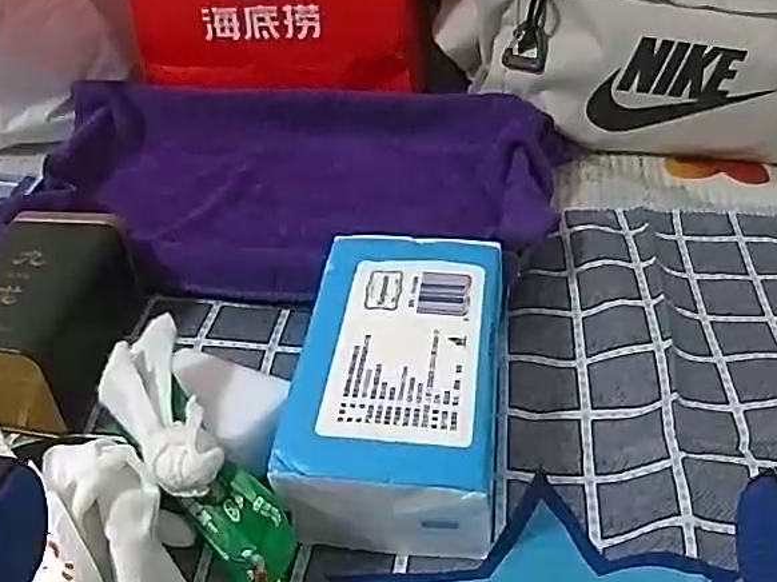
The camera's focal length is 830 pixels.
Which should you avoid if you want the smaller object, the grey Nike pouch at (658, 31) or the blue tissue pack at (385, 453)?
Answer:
the grey Nike pouch
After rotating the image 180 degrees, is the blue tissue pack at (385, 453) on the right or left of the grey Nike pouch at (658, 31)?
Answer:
right
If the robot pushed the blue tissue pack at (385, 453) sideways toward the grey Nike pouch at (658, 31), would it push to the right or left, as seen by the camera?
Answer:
right
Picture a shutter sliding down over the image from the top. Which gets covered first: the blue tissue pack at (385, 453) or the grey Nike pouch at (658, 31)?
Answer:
the grey Nike pouch
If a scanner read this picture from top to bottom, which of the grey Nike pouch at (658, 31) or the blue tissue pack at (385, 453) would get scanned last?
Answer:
the blue tissue pack
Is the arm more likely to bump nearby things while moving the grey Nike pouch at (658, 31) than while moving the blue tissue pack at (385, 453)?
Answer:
yes
